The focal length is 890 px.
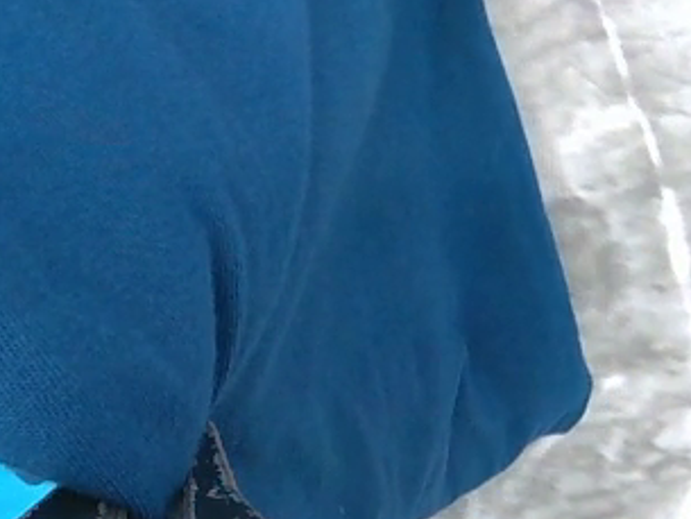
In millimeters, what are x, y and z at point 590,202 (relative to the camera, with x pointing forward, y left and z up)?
(326, -83, 19)

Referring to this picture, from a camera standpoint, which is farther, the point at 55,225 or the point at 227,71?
the point at 227,71

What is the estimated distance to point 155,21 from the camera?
161mm

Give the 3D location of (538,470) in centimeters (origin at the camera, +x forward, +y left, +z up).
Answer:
(32.1, -6.7, -7.5)

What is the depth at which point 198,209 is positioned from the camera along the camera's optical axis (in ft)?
0.471

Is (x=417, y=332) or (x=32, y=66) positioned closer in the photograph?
(x=32, y=66)

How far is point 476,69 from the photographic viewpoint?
0.975 feet

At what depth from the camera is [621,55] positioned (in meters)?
0.328

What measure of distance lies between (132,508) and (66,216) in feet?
0.158

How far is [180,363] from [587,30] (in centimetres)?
24.7

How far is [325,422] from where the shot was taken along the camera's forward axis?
0.727 feet

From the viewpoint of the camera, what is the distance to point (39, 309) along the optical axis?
115 mm

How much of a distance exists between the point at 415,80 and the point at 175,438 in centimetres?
19.1

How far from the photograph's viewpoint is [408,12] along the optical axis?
0.281 m

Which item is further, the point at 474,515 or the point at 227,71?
the point at 474,515

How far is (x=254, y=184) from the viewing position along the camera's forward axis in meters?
0.159

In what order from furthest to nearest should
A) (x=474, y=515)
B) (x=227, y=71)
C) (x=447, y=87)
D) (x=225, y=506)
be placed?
(x=474, y=515), (x=447, y=87), (x=227, y=71), (x=225, y=506)

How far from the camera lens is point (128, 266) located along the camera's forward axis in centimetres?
12.7

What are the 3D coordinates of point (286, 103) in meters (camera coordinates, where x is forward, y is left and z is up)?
(0.177, 0.012, 0.030)

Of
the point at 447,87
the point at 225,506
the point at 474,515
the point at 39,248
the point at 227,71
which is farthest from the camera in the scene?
the point at 474,515

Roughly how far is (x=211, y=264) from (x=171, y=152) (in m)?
0.020

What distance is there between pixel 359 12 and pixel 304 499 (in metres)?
0.120

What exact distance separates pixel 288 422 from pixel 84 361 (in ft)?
0.324
